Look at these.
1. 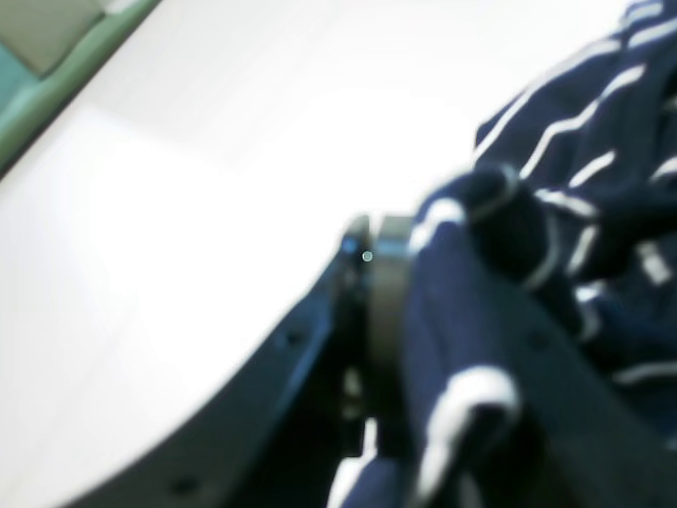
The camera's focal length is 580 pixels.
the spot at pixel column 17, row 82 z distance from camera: 59.1 cm.
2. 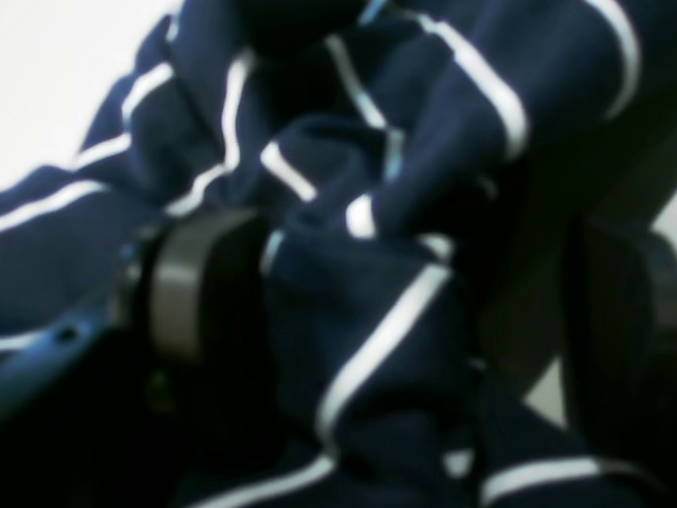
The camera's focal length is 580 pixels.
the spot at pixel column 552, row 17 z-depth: 10.5 cm.
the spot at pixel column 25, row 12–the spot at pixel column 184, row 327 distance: 27.7 cm.
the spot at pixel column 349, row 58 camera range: 12.6 cm.
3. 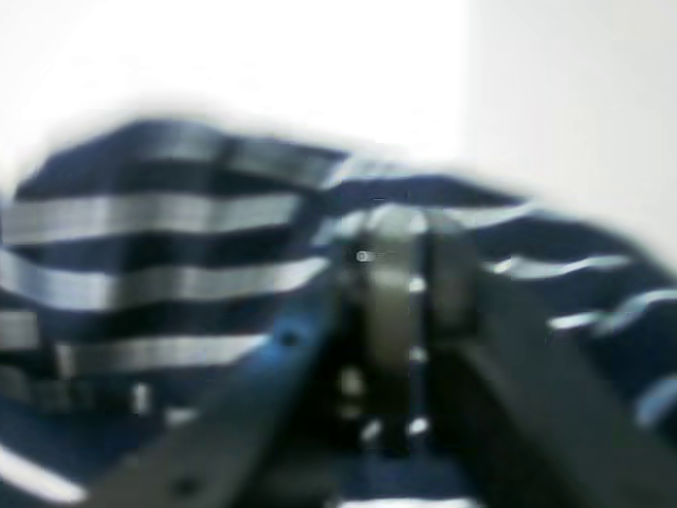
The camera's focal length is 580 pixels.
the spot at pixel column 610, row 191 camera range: 20.0 cm.
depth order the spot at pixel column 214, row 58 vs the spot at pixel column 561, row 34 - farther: The spot at pixel column 214, row 58.
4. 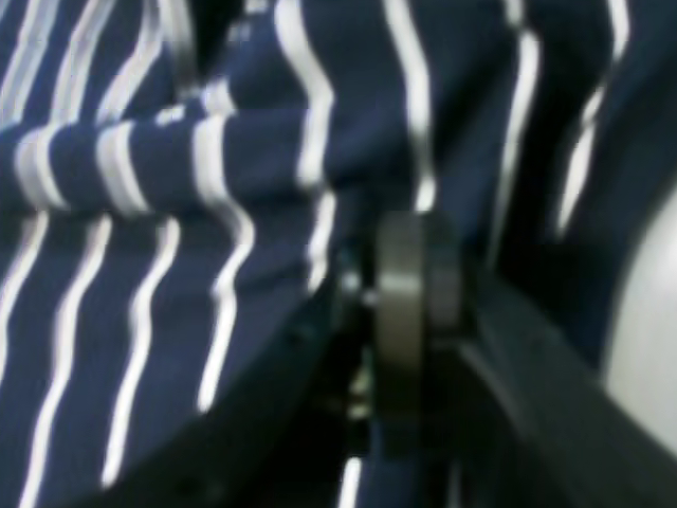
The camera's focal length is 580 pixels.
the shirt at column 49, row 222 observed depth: 20.5 cm.
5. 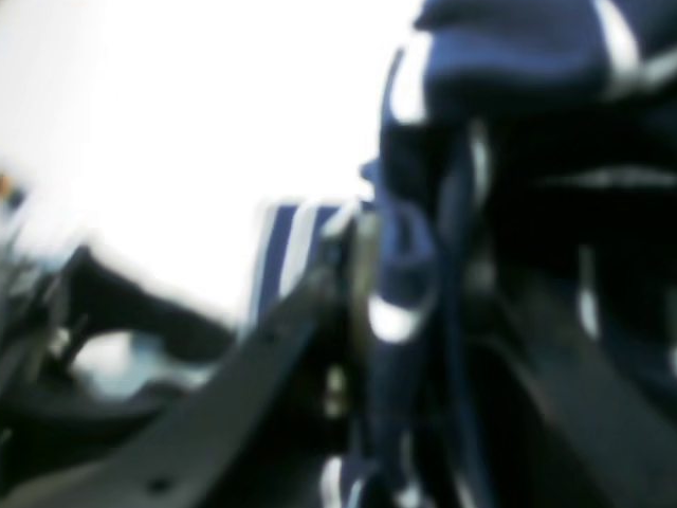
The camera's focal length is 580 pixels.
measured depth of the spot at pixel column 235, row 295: 31.2 cm.
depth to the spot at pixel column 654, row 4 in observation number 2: 10.1 cm.
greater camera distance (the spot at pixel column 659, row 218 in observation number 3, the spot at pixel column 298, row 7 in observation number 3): The spot at pixel column 298, row 7 in observation number 3.
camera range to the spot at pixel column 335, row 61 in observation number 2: 12.6 cm.
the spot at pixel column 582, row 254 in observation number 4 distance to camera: 13.3 cm.
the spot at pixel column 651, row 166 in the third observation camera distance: 19.9 cm.
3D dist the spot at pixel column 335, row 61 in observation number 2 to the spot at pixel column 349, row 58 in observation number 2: 0.3 cm.
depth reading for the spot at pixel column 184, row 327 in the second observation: 8.0 cm.
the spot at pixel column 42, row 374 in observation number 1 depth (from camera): 36.1 cm.
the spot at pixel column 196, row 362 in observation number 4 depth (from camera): 17.2 cm.
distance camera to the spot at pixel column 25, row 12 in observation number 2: 29.6 cm.
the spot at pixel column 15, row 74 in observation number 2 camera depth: 28.6 cm.
